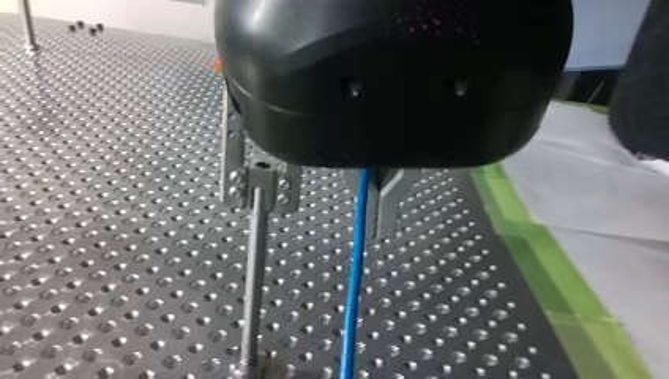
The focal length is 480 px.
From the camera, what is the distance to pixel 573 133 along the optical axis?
28.02 inches

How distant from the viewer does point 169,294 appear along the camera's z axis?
0.292 metres

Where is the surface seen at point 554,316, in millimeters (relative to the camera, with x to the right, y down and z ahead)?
(147, 77, 330)

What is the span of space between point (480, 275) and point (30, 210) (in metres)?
0.329

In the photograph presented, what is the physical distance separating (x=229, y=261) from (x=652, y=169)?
627 mm

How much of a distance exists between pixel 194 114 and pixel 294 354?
1.136 feet

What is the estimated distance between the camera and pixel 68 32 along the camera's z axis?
0.709 meters

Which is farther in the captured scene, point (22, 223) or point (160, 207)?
point (160, 207)

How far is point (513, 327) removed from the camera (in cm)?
31.4

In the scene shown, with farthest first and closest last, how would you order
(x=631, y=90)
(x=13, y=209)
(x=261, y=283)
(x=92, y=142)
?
(x=631, y=90) → (x=92, y=142) → (x=13, y=209) → (x=261, y=283)

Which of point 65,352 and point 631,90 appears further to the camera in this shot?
point 631,90

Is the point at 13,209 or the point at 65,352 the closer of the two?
the point at 65,352

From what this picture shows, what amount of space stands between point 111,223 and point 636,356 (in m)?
0.365

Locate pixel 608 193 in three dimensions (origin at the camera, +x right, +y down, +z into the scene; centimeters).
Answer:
(30.4, -1.3, 54.6)

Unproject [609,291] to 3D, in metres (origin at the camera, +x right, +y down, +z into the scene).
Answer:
(0.205, 0.066, 0.366)

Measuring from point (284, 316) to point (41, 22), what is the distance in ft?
2.299

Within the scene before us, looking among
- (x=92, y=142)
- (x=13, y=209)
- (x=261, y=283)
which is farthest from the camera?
(x=92, y=142)

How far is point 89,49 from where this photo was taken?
0.659 meters

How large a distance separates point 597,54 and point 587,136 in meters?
0.198

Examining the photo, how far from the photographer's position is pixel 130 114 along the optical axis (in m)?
0.503

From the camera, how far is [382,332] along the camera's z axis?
292mm

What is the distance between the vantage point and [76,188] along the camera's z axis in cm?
37.3

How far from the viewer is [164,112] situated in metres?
0.520
